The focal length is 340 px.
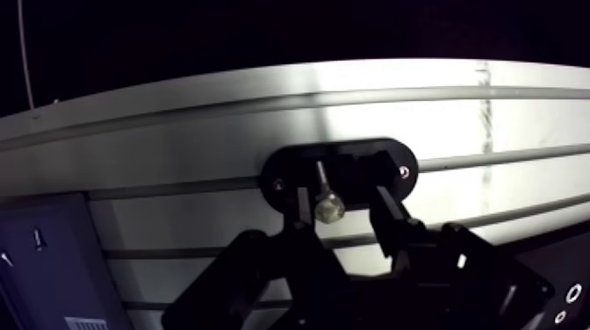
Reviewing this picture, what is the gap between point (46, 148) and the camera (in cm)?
21.8

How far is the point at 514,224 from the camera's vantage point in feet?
0.760

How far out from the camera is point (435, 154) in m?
0.218

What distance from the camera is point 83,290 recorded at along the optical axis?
0.783 feet

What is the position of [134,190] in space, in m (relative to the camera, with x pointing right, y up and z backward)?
(-0.107, -0.016, -0.229)

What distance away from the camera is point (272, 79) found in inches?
8.15

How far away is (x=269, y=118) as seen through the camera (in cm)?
21.3

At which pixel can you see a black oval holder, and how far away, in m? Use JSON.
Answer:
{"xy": [285, 167], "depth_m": 0.212}

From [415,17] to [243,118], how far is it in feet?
0.441

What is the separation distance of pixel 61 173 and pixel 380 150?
9.26 inches

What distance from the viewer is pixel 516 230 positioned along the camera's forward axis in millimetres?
233

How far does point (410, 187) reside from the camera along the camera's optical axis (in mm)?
213

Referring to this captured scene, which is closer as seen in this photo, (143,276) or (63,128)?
(63,128)

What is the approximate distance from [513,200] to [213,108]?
9.51 inches

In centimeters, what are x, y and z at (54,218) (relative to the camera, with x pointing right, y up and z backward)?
(-18.2, -4.0, -22.3)

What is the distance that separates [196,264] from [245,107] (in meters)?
0.120

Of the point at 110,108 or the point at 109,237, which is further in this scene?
the point at 109,237
